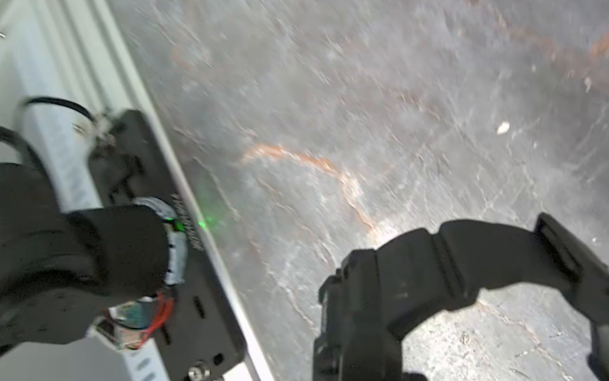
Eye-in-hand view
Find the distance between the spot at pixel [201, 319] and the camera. 337 millimeters
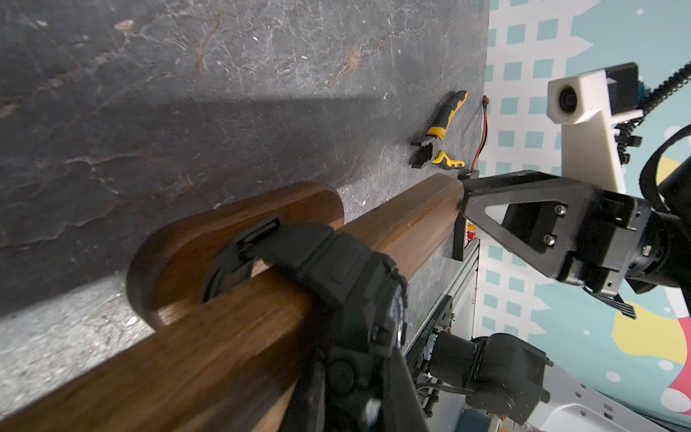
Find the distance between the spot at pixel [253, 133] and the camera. 166 millimeters
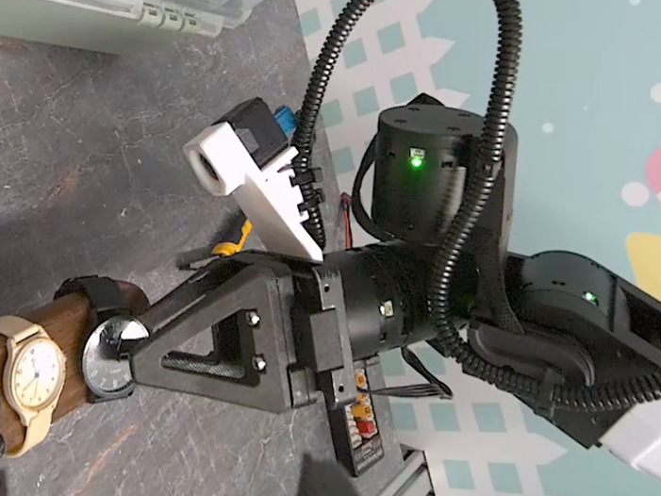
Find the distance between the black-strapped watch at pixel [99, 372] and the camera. 310 millimeters
